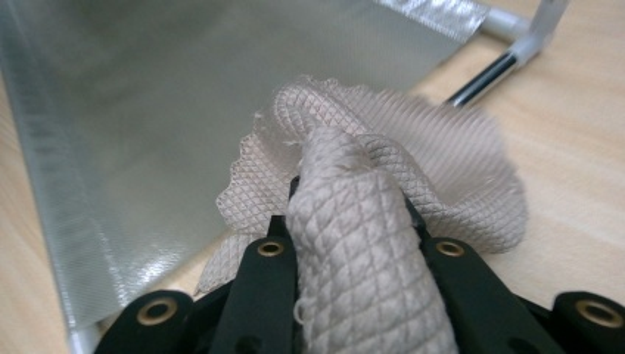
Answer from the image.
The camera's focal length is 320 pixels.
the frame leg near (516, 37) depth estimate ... 19 cm.
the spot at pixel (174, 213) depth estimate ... 17 cm.
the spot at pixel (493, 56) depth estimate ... 19 cm.
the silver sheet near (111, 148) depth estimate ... 21 cm.
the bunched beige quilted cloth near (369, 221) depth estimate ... 6 cm.
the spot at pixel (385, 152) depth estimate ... 11 cm.
